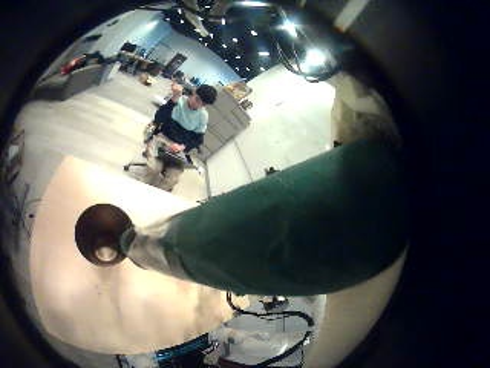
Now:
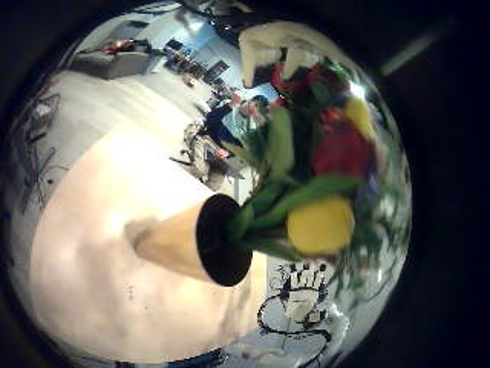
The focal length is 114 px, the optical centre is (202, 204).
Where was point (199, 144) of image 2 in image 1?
[153, 144]
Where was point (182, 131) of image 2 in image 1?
[142, 132]
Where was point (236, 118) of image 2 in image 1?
[186, 112]
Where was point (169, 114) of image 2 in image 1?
[126, 119]
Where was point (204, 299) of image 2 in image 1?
[166, 289]
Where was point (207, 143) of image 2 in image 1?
[160, 140]
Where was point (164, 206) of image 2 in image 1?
hidden
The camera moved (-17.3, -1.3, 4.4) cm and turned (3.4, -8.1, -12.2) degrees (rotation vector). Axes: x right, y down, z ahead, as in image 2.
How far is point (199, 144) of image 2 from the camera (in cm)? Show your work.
Match in image 1: (153, 144)
Lens distortion: too large to triangulate
Estimated depth ≈ 93.1 cm
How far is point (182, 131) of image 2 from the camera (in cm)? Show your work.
Match in image 1: (142, 132)
Lens distortion: too large to triangulate
Estimated depth ≈ 177.1 cm
